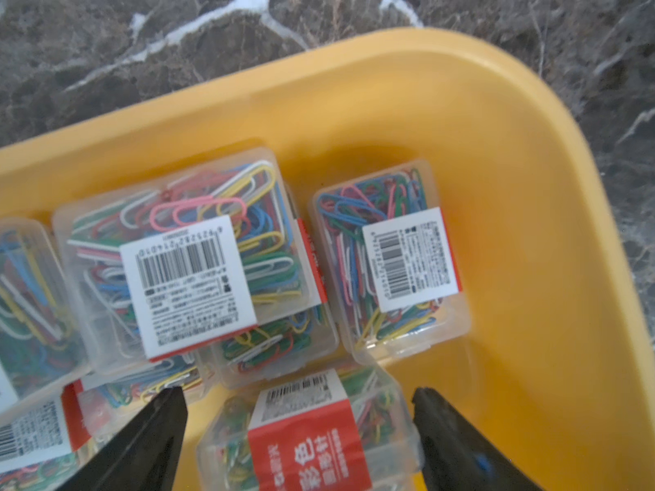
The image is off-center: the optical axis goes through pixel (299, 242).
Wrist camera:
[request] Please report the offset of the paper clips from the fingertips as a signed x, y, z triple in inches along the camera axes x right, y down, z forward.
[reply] (-1.1, -1.7, -0.7)
